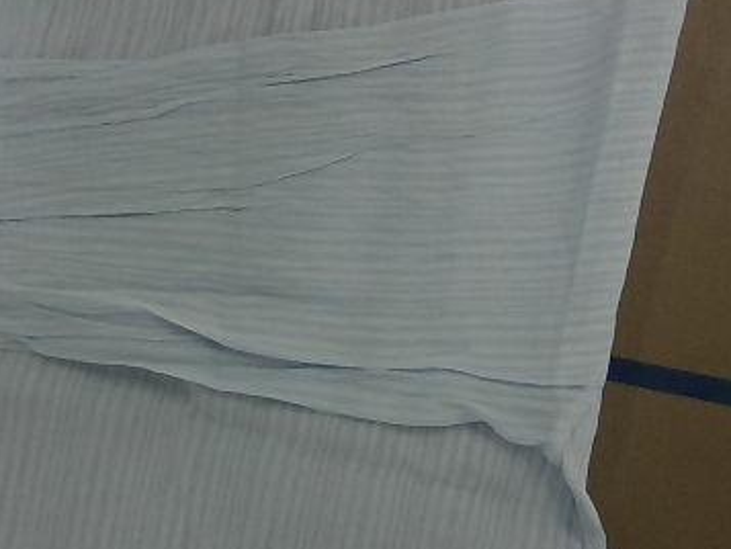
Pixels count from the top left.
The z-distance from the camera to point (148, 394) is 371 mm.
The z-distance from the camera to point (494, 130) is 380 mm.
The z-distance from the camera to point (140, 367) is 371 mm.
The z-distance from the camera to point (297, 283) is 374 mm.
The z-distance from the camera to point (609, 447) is 373 mm.
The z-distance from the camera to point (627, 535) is 370 mm.
